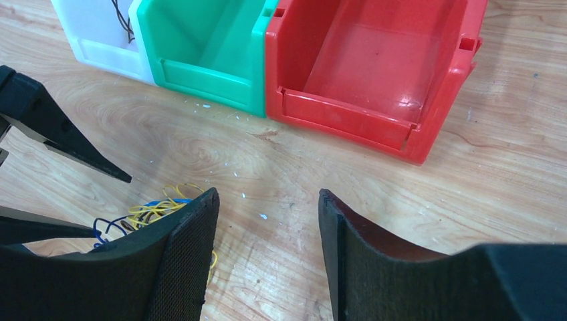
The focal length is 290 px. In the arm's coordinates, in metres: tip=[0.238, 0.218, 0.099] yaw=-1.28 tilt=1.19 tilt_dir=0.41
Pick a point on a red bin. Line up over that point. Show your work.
Red bin: at (371, 65)
Going straight down, the gripper lands at: (305, 215)
Gap right in the image ≈ 0.062 m
Gap up in the image ≈ 0.122 m
Image right, in the arm's axes = (cos(yaw), sin(yaw)) = (cos(-1.28), sin(-1.28)) = (0.287, -0.958)
Image up, in the arm's axes = (-sin(yaw), cos(yaw)) = (0.958, 0.287)
Move = gap right × image right + gap up × image up = 0.062 × (0.287, -0.958) + 0.122 × (0.958, 0.287) = (0.135, -0.024) m
Target = tip + move = (0.238, 0.218) + (0.135, -0.024) = (0.373, 0.194) m
Distance to move = √(0.135² + (-0.024)²) = 0.137 m
Lined up to begin with (within 0.02 m)? 0.137 ≥ 0.02, so no
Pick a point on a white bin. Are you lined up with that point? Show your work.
White bin: at (97, 36)
Going straight down, the gripper lands at: (305, 215)
Gap right in the image ≈ -0.222 m
Gap up in the image ≈ 0.196 m
Image right, in the arm's axes = (cos(yaw), sin(yaw)) = (cos(-1.28), sin(-1.28)) = (0.287, -0.958)
Image up, in the arm's axes = (-sin(yaw), cos(yaw)) = (0.958, 0.287)
Move = gap right × image right + gap up × image up = -0.222 × (0.287, -0.958) + 0.196 × (0.958, 0.287) = (0.124, 0.269) m
Target = tip + move = (0.238, 0.218) + (0.124, 0.269) = (0.362, 0.487) m
Distance to move = √(0.124² + 0.269²) = 0.296 m
Lined up (within 0.02 m)? 0.296 ≥ 0.02, so no
